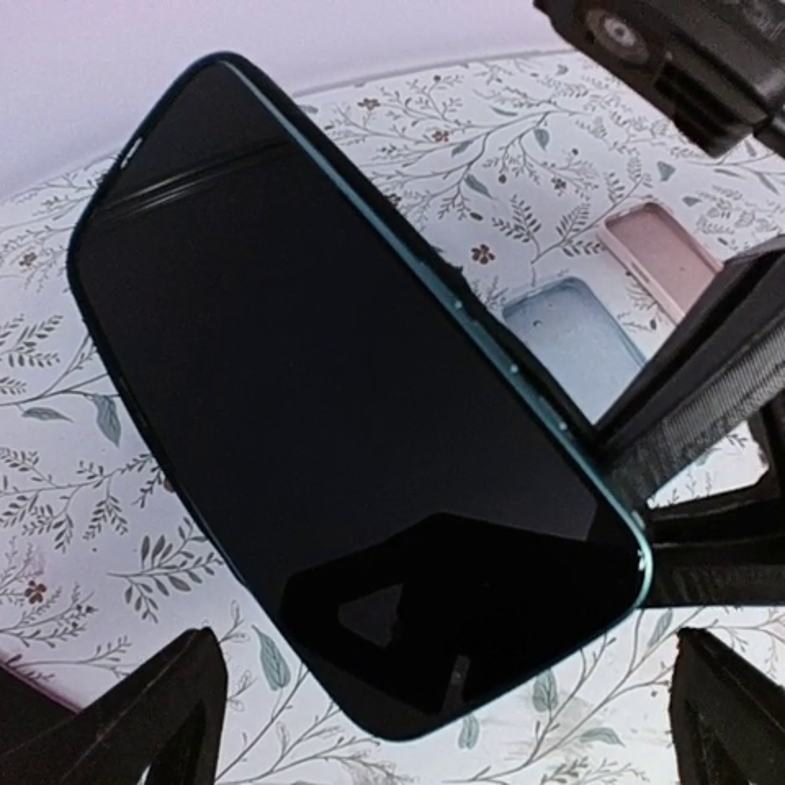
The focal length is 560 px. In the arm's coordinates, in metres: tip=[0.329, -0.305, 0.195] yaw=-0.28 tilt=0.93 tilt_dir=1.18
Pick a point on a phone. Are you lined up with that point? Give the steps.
Phone: pixel (381, 465)
Where the gripper would land, going straight down: (447, 667)
Offset right in the picture ≈ -0.013 m
Offset up in the picture ≈ 0.035 m
Picture right, in the arm's axes = (cos(yaw), sin(yaw)) = (cos(-0.28), sin(-0.28)) = (0.961, -0.276)
Picture up, in the arm's axes = (-sin(yaw), cos(yaw)) = (0.276, 0.961)
Move = offset right × picture right + offset up × picture up = -0.013 × (0.961, -0.276) + 0.035 × (0.276, 0.961) = (-0.003, 0.037) m
Target = tip + move = (0.329, -0.305) + (-0.003, 0.037) = (0.326, -0.268) m
Distance to move = √((-0.003)² + 0.037²) = 0.037 m
Lined up (within 0.02 m)? 0.037 ≥ 0.02, so no
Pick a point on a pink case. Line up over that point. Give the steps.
Pink case: pixel (651, 244)
Where the gripper would land, going straight down: (447, 667)
Offset right in the picture ≈ 0.186 m
Offset up in the picture ≈ 0.287 m
Picture right, in the arm's axes = (cos(yaw), sin(yaw)) = (cos(-0.28), sin(-0.28)) = (0.961, -0.276)
Picture up, in the arm's axes = (-sin(yaw), cos(yaw)) = (0.276, 0.961)
Move = offset right × picture right + offset up × picture up = 0.186 × (0.961, -0.276) + 0.287 × (0.276, 0.961) = (0.258, 0.224) m
Target = tip + move = (0.329, -0.305) + (0.258, 0.224) = (0.587, -0.081) m
Distance to move = √(0.258² + 0.224²) = 0.342 m
Lined up already (within 0.02 m)? 0.342 ≥ 0.02, so no
